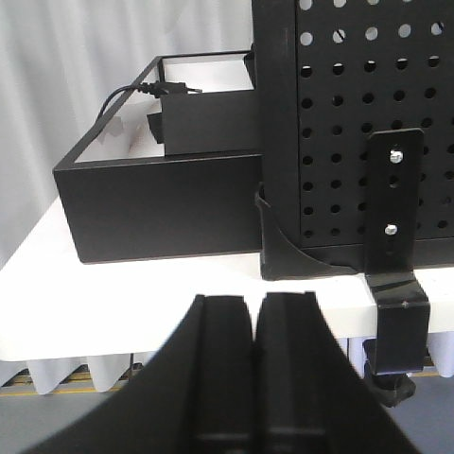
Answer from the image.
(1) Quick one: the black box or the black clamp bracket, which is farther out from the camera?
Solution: black box
